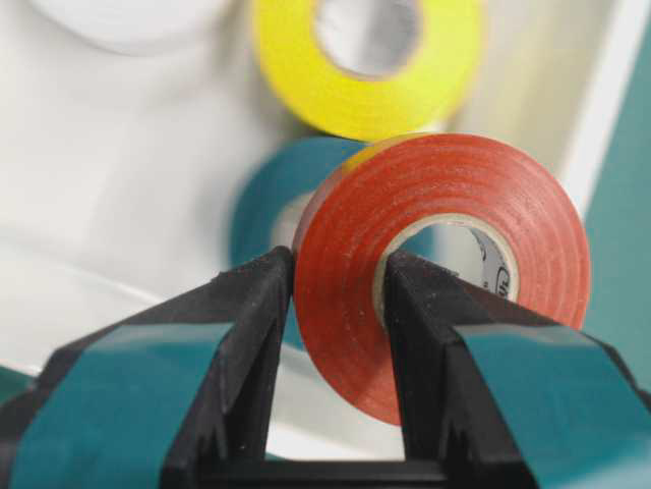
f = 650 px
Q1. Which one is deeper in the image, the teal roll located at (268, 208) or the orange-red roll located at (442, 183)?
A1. Comparing the orange-red roll located at (442, 183) with the teal roll located at (268, 208), the object at greater depth is the teal roll.

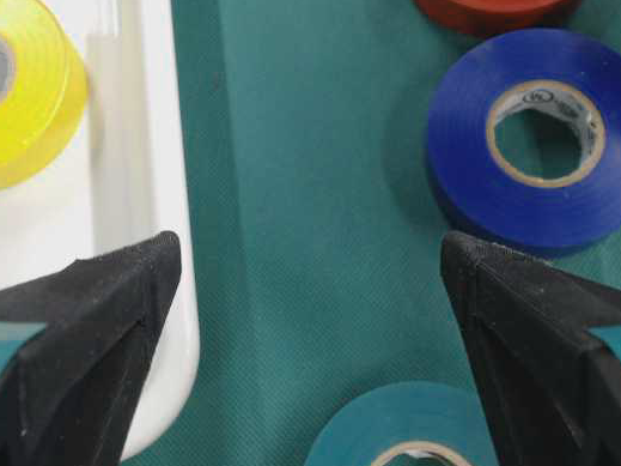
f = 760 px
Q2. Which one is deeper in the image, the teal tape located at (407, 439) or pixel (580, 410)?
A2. Comparing pixel (580, 410) with the teal tape located at (407, 439), the object at greater depth is the teal tape located at (407, 439).

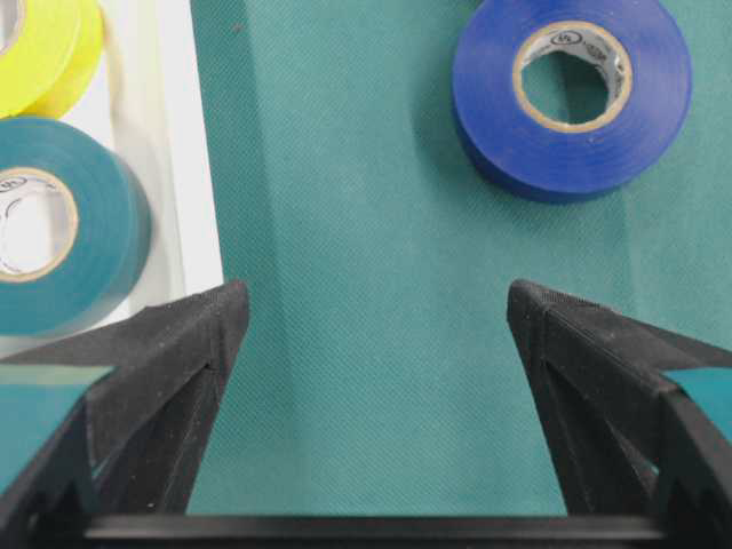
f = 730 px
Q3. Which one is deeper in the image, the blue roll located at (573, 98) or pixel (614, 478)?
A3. Comparing pixel (614, 478) with the blue roll located at (573, 98), the object at greater depth is the blue roll located at (573, 98).

